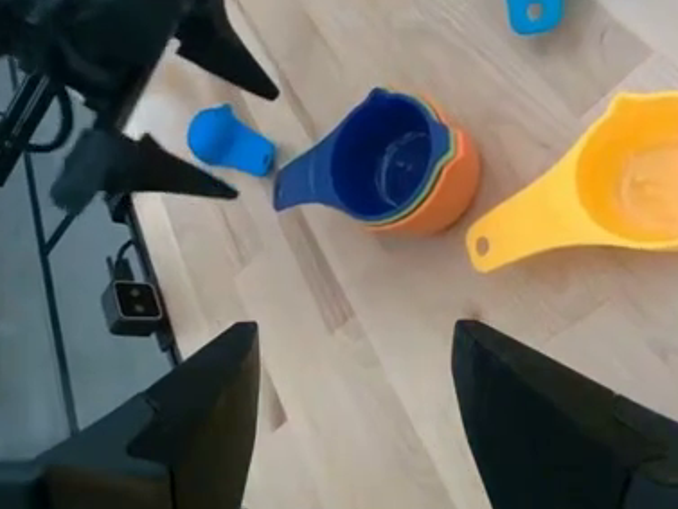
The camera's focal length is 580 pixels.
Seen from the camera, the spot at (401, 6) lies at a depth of 42.1 centimeters.
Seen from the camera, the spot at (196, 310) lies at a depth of 52.4 centimeters.
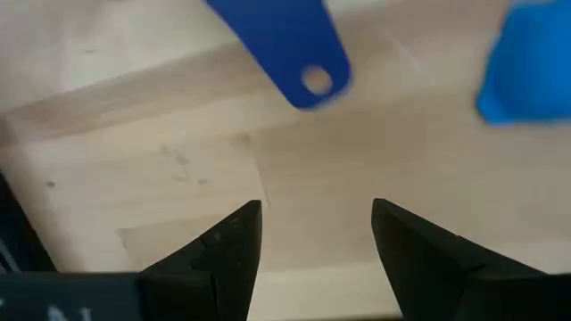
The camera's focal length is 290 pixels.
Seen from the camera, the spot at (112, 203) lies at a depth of 19.2 centimeters.
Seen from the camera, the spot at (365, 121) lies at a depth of 14.7 centimeters.
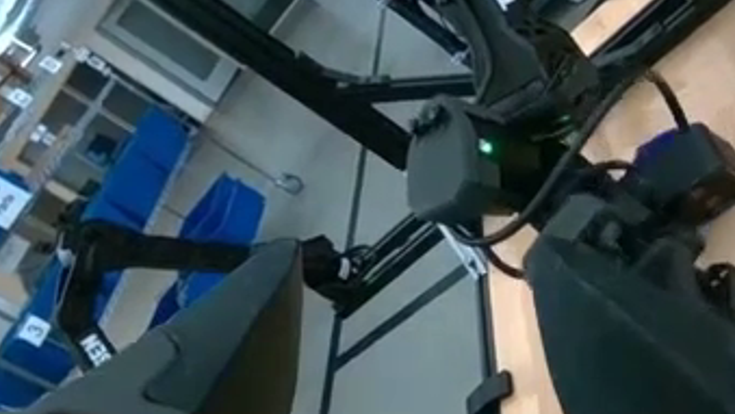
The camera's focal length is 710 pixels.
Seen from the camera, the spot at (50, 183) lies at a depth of 366.2 centimeters.
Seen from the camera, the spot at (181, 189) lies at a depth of 433.9 centimeters.
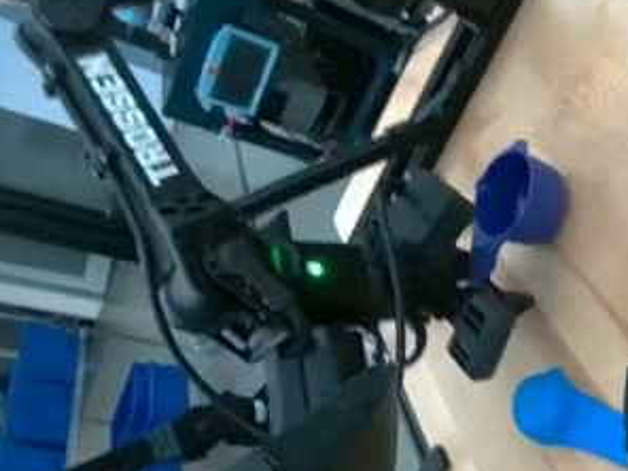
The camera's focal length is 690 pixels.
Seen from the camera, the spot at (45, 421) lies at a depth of 367.8 centimeters.
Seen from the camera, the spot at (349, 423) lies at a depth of 8.1 centimeters.
